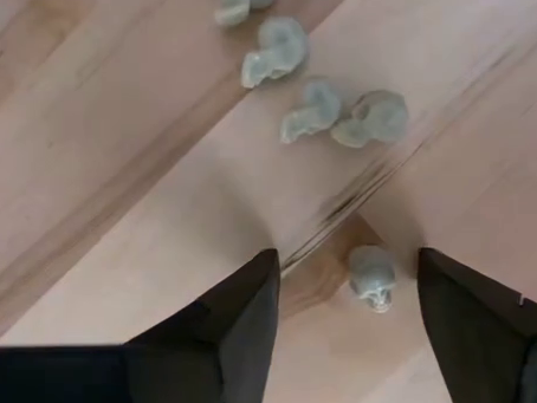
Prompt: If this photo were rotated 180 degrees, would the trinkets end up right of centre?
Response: no

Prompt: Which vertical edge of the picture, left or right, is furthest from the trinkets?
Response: left

